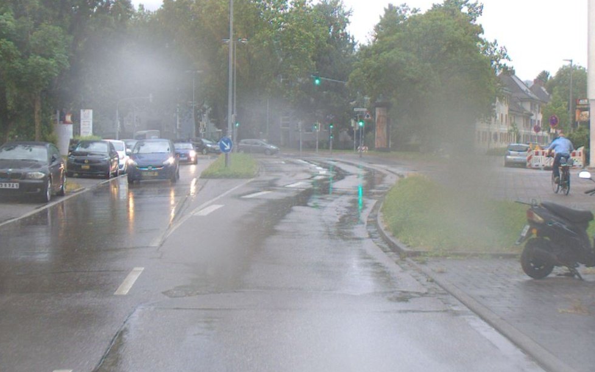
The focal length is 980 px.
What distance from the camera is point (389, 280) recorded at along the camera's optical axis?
10997 millimetres

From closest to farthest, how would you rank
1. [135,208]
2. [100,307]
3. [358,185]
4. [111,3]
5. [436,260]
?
1. [100,307]
2. [436,260]
3. [135,208]
4. [111,3]
5. [358,185]

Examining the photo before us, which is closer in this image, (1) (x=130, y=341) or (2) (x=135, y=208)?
(1) (x=130, y=341)

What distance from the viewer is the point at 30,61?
92.6 ft

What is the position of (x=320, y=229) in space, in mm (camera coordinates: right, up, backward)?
(389, -709, -17023)

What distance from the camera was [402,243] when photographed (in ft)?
47.3

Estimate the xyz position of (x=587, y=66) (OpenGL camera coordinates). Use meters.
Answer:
(17.74, 7.01, -60.53)

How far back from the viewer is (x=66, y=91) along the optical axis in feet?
194

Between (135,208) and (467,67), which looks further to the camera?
(467,67)

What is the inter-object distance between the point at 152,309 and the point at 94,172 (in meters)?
30.0

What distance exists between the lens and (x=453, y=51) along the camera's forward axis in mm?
72358

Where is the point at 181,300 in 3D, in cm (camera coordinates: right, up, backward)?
(-111, -104, -942)

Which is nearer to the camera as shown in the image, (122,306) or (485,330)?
(485,330)

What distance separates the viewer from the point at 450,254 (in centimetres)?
1309

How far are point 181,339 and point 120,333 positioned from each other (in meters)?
0.53

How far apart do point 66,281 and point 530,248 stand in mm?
5174

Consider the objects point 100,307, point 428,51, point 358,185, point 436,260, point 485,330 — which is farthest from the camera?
point 358,185

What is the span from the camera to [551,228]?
36.6 ft

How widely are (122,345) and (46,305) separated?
2.02 metres

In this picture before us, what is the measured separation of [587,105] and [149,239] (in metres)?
44.6

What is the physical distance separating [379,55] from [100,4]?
22.4 m

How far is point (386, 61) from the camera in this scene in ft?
228

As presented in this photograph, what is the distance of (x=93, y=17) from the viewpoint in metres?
59.3
